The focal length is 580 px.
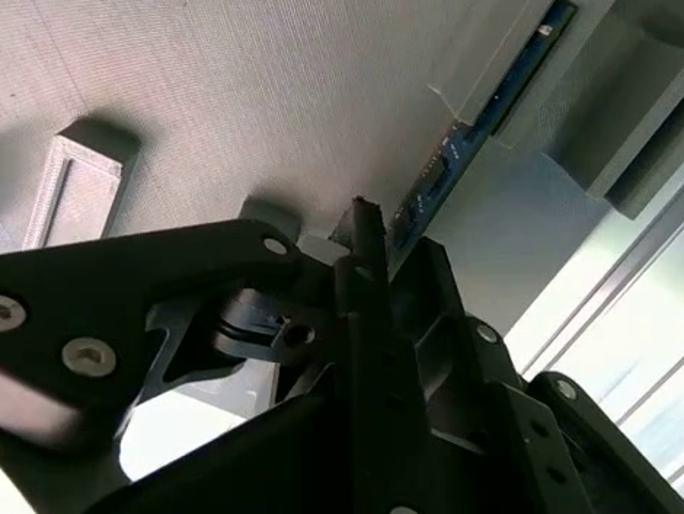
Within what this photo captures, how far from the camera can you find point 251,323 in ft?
0.36

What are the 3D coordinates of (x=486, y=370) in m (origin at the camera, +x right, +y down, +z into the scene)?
(0.029, 0.022, 0.113)

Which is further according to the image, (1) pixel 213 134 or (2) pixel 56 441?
(1) pixel 213 134

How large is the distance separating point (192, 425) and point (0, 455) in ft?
0.48

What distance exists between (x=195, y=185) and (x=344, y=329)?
76 millimetres

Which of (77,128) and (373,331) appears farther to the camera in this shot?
(77,128)

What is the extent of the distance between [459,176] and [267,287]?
59mm

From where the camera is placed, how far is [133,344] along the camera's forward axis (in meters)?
0.08

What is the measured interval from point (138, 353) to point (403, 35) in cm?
9.9

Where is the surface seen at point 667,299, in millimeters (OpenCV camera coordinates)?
(103, 13, 180)

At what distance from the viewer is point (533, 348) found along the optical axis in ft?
0.62

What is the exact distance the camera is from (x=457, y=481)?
0.08 m

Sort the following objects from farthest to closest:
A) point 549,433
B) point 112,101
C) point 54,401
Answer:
point 112,101, point 549,433, point 54,401

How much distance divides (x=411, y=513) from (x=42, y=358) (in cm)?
4.8

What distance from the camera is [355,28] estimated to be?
5.43 inches

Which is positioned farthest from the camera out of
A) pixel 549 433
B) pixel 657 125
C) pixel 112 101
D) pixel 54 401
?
pixel 112 101

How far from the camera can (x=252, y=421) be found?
81 millimetres

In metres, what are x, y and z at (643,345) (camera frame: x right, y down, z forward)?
(0.100, 0.029, 0.189)

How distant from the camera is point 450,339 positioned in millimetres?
127

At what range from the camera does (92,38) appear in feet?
0.46

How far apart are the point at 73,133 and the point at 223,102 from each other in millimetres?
37

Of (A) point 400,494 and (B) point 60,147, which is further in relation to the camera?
(B) point 60,147

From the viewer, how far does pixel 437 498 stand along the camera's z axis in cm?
7.2
